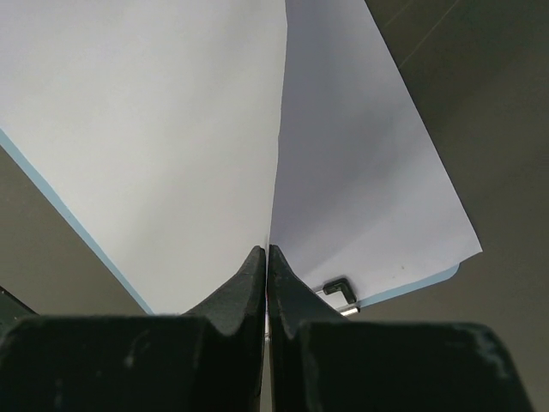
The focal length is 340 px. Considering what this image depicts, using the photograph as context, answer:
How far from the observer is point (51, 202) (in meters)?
0.236

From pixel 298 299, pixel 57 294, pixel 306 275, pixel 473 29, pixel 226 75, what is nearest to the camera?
pixel 298 299

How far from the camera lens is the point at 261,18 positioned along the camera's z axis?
6.27 inches

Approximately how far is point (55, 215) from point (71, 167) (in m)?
0.045

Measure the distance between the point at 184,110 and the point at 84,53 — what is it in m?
0.064

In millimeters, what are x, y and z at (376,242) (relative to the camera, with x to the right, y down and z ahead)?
(60, 20, 197)

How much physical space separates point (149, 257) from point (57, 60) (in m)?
0.134

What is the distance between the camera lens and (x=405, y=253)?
0.197 m

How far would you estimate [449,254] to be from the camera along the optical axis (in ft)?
0.629

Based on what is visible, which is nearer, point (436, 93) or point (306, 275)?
point (436, 93)

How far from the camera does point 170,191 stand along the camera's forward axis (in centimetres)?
21.1

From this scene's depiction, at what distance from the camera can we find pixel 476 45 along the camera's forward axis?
0.485ft

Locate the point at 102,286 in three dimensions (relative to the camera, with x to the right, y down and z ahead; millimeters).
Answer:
(-135, 61, 261)

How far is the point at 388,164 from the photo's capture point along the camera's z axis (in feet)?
0.580

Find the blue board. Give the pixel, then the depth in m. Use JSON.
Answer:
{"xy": [425, 283], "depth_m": 0.203}

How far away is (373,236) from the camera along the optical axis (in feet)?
0.642

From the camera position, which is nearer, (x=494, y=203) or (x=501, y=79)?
(x=501, y=79)

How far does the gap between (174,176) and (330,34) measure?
118 millimetres

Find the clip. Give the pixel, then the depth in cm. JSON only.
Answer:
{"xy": [339, 287], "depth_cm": 21.2}
